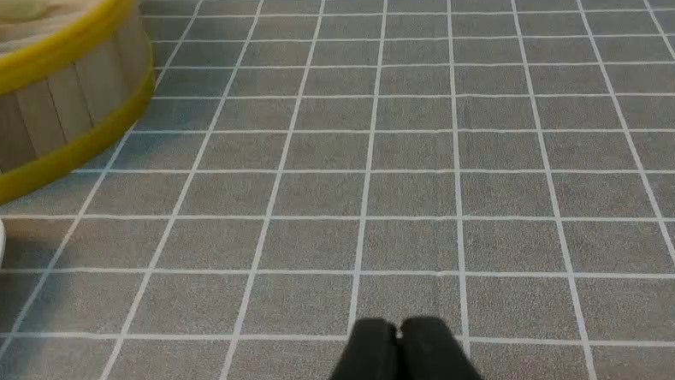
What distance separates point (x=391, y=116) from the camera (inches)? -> 17 in
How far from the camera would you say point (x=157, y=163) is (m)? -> 0.42 m
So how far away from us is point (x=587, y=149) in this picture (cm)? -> 41 cm
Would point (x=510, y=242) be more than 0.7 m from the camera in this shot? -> no
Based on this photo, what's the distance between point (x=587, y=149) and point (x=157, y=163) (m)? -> 0.23 m
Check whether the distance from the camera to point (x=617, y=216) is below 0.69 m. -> yes
